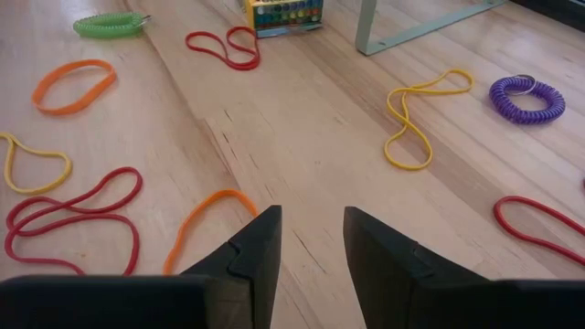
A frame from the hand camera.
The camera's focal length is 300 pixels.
The displacement taking the pale green perforated stand at (368, 47) to the green coil at (121, 24), expressed in the camera's left/right, up/down and forward/back, is 245 mm left, 32 mm up and 20 mm forward.
Along the image's vertical axis, the purple coil at (515, 83) is displaced from the green coil at (121, 24) in this direction: down.
Carrying the purple coil at (515, 83) to the green coil at (121, 24) means a horizontal move to the left in the frame.
